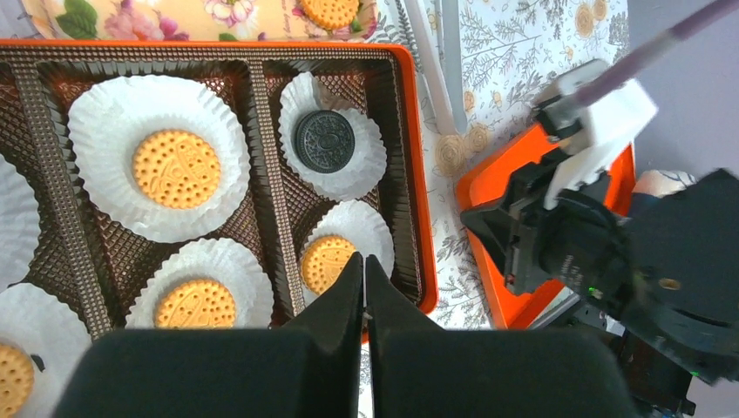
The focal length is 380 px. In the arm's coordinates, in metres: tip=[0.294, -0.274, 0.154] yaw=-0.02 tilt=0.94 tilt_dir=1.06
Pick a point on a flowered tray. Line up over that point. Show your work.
Flowered tray: pixel (68, 19)
Where the gripper would land: (279, 232)
Error right in the picture ≈ -0.103 m
Error up in the picture ≈ 0.121 m
Picture right, in the arm's axes = (cos(yaw), sin(yaw)) = (cos(-0.02), sin(-0.02)) = (1.000, -0.020)
Picture up, in the arm's axes = (-sin(yaw), cos(yaw)) = (0.020, 1.000)
Move = error right * picture right + error up * picture up = -0.103 * (1.000, -0.020) + 0.121 * (0.020, 1.000) = (-0.101, 0.123) m
New position = tip + move = (0.294, -0.274) + (-0.101, 0.123) = (0.193, -0.151) m
Distance to move = sqrt((-0.101)^2 + 0.123^2) = 0.159 m
Already lined up (within 0.02 m)? 0.159 >= 0.02, so no
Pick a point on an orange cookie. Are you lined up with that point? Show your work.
Orange cookie: pixel (329, 252)
Where the gripper would land: (279, 232)
Error right in the picture ≈ 0.048 m
Error up in the picture ≈ -0.022 m
Picture right, in the arm's axes = (cos(yaw), sin(yaw)) = (cos(-0.02), sin(-0.02)) = (1.000, -0.020)
Picture up, in the arm's axes = (-sin(yaw), cos(yaw)) = (0.020, 1.000)
Move = error right * picture right + error up * picture up = 0.048 * (1.000, -0.020) + (-0.022) * (0.020, 1.000) = (0.048, -0.023) m
New position = tip + move = (0.294, -0.274) + (0.048, -0.023) = (0.342, -0.297) m
Distance to move = sqrt(0.048^2 + (-0.023)^2) = 0.053 m
Lined up (within 0.02 m)? 0.053 >= 0.02, so no
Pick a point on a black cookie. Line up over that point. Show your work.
Black cookie: pixel (324, 134)
Where the gripper would land: (279, 232)
Error right in the picture ≈ 0.044 m
Error up in the picture ≈ 0.066 m
Picture right, in the arm's axes = (cos(yaw), sin(yaw)) = (cos(-0.02), sin(-0.02)) = (1.000, -0.020)
Picture up, in the arm's axes = (-sin(yaw), cos(yaw)) = (0.020, 1.000)
Move = error right * picture right + error up * picture up = 0.044 * (1.000, -0.020) + 0.066 * (0.020, 1.000) = (0.045, 0.065) m
New position = tip + move = (0.294, -0.274) + (0.045, 0.065) = (0.339, -0.209) m
Distance to move = sqrt(0.045^2 + 0.065^2) = 0.079 m
Already lined up (within 0.02 m)? 0.079 >= 0.02, so no
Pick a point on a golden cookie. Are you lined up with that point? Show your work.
Golden cookie: pixel (175, 160)
Where the gripper would land: (279, 232)
Error right in the picture ≈ -0.054 m
Error up in the picture ≈ 0.045 m
Picture right, in the arm's axes = (cos(yaw), sin(yaw)) = (cos(-0.02), sin(-0.02)) = (1.000, -0.020)
Picture up, in the arm's axes = (-sin(yaw), cos(yaw)) = (0.020, 1.000)
Move = error right * picture right + error up * picture up = -0.054 * (1.000, -0.020) + 0.045 * (0.020, 1.000) = (-0.053, 0.046) m
New position = tip + move = (0.294, -0.274) + (-0.053, 0.046) = (0.241, -0.228) m
Distance to move = sqrt((-0.053)^2 + 0.046^2) = 0.070 m
Lined up (within 0.02 m)? 0.070 >= 0.02, so no
